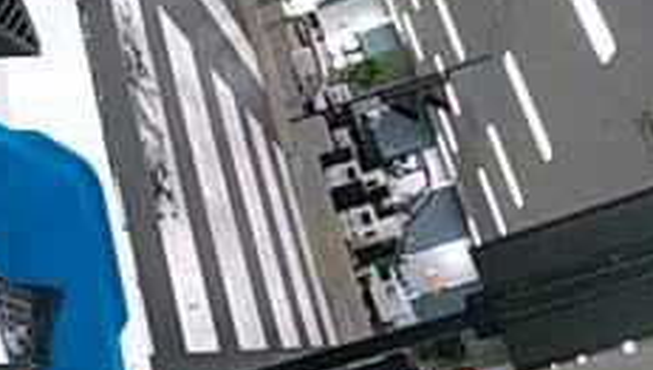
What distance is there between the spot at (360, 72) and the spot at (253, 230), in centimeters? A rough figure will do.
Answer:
Close to 477 centimeters.
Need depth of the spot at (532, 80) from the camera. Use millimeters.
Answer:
About 6661 millimeters.
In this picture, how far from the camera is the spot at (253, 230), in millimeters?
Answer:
Close to 4368 millimeters.
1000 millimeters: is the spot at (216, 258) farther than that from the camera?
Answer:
yes
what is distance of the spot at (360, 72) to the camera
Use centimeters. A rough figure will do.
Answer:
864 centimeters.
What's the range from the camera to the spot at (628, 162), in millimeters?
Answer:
It's about 4828 millimeters away.
